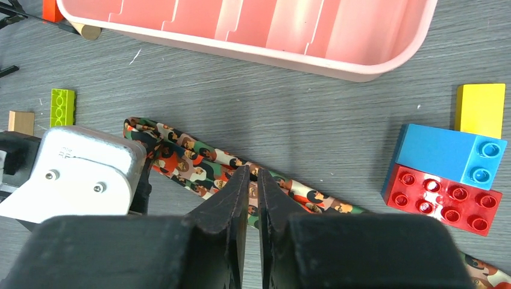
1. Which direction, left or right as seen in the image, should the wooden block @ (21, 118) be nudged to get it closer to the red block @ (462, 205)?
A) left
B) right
B
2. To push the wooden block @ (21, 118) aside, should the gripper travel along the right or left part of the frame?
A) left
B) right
A
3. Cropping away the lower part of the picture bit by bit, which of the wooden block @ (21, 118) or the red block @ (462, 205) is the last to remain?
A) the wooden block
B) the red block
A
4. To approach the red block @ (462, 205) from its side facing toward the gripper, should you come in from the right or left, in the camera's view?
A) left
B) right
A
